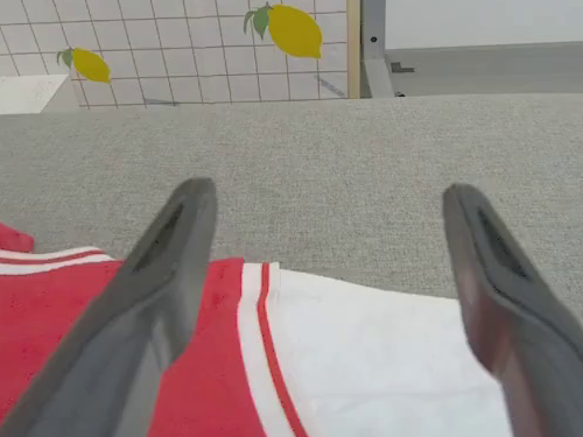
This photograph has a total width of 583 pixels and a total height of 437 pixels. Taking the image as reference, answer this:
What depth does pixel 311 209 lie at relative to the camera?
0.305 m

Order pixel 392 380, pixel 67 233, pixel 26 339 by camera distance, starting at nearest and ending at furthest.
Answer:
pixel 392 380, pixel 26 339, pixel 67 233

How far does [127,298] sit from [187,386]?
6.05 inches

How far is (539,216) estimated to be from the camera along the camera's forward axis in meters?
0.294

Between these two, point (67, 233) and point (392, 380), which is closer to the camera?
point (392, 380)

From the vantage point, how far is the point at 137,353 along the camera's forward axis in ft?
0.247

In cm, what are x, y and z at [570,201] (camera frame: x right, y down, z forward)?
(15.0, -0.9, 30.3)

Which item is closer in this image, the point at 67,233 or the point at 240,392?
the point at 240,392

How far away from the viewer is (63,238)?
29.8 cm

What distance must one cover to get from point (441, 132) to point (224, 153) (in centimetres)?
13.8

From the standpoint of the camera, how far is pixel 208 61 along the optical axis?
2.951 feet

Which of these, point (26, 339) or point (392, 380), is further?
point (26, 339)

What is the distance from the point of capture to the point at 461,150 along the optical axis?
34.2 centimetres

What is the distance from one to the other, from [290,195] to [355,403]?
0.131 m

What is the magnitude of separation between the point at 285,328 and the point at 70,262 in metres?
0.112

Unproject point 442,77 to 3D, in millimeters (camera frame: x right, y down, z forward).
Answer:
(304, -282, 1113)

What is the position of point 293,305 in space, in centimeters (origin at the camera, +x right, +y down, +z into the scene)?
(0.1, 3.6, 24.8)

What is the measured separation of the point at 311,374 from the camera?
8.81 inches

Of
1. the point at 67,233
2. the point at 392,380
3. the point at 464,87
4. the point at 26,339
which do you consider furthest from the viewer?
the point at 464,87

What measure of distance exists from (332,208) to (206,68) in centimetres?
66.7

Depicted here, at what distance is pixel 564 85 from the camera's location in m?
1.063

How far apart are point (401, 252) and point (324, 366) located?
0.077 metres

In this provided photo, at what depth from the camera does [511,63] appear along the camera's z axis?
42.81 inches
